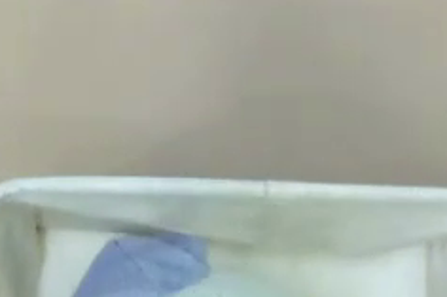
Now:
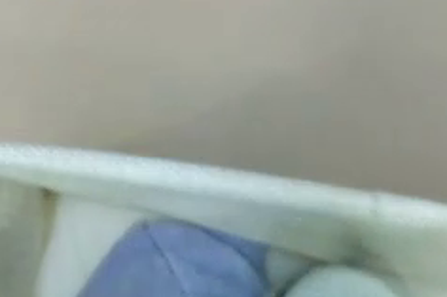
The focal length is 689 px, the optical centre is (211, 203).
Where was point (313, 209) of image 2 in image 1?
[231, 196]
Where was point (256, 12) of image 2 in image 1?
[176, 78]
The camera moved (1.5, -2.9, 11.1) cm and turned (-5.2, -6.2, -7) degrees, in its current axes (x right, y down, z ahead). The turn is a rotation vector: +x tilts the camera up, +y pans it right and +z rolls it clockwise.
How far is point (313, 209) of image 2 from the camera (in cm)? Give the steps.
Match in image 1: (231, 196)
Lens distortion: small
Without the rotation = (231, 196) rotated by (5.2, 6.2, 7) degrees = (311, 140)
Shift in y = 140 − 209 = -69 px
Pixels from centre = 140 − 203 = -63 px
Depth = (focal length × move down − pixels from centre × move ahead) ÷ shift = (689 × (-2.9) − (-63) × 11.1) ÷ (-69) = (-1998.1 − (-699.3)) ÷ (-69) = -1298.8 ÷ (-69) = 18.8 cm
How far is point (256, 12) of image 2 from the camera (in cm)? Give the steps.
Match in image 1: (176, 78)
Lens distortion: too large to triangulate
Depth by eye ≈ 32.1 cm
